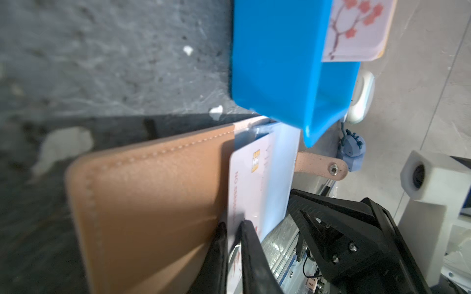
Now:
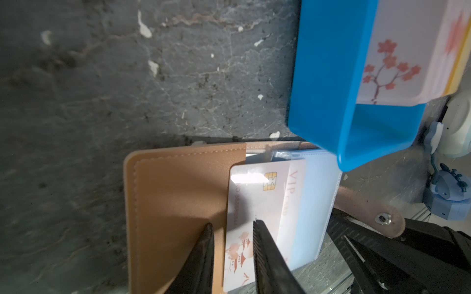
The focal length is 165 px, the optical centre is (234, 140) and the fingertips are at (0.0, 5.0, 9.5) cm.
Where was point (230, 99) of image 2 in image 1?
[130, 46]
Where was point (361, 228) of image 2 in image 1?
[312, 203]
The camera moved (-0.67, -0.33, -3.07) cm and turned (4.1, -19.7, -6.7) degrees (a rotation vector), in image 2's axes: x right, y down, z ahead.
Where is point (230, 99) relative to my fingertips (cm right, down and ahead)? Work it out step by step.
Same point in image 1: (130, 46)
Lens distortion: small
Corrected for the turn = (130, 46) rotated by (-4.1, 19.7, 6.7) degrees = (208, 65)
Disparity in y = 65 - 99 = -34 px
Pixels from centre = 65 - 140 = -75 px
Depth = (focal length * move down - pixels from centre * move ahead) / disparity = (165 * (-0.33) - (-75) * (-3.07)) / (-34) = (-54.45 - 230.25) / (-34) = -284.7 / (-34) = 8.4 cm
Right of the camera = (x - centre x) * depth / focal length = (230 - 234) * 8.4 / 165 = -0.2 cm
Down from the camera = (y - centre y) * depth / focal length = (99 - 140) * 8.4 / 165 = -2.1 cm
From the fingertips = (right, down, depth) - fingertips = (-0.2, -2.1, 8.4) - (0.0, 5.0, 9.5) = (-0.2, -7.1, -1.1) cm
Would the fingertips close on that exact spot? no
